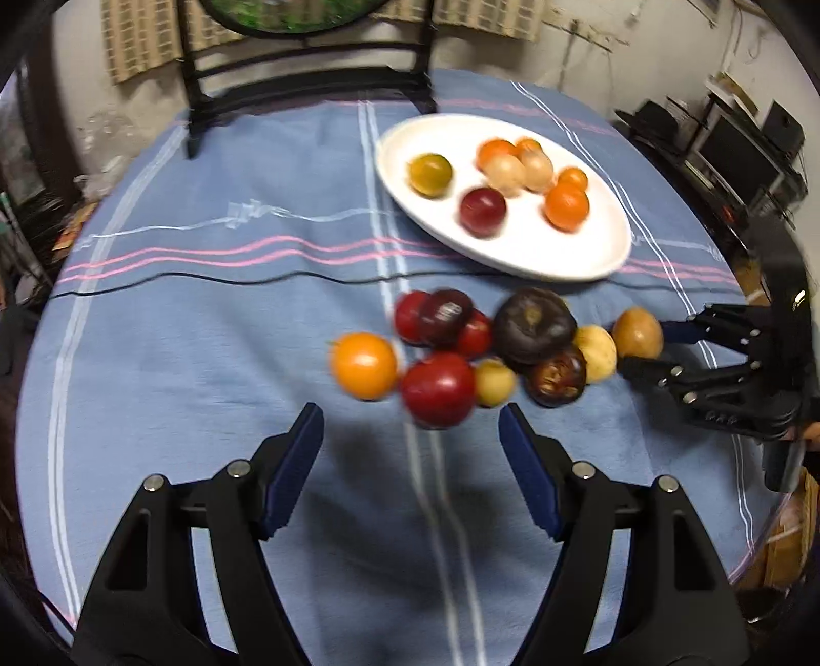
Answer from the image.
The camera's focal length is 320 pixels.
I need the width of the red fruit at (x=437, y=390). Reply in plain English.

4.0 cm, roughly.

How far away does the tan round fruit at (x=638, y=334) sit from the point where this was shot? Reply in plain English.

That's 18.0 cm.

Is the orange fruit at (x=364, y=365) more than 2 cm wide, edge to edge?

yes

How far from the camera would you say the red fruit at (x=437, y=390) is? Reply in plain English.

That's 15.3 cm.

